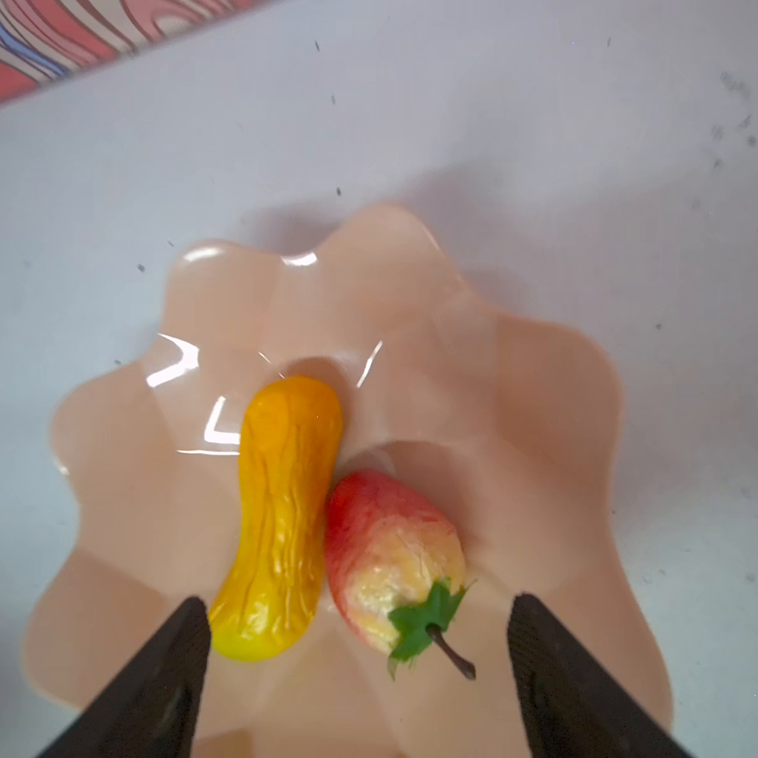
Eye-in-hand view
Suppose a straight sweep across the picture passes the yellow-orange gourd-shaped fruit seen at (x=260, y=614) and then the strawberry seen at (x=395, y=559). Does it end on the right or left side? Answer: right
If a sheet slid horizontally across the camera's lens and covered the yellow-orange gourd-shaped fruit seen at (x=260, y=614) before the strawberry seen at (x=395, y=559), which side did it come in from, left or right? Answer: left
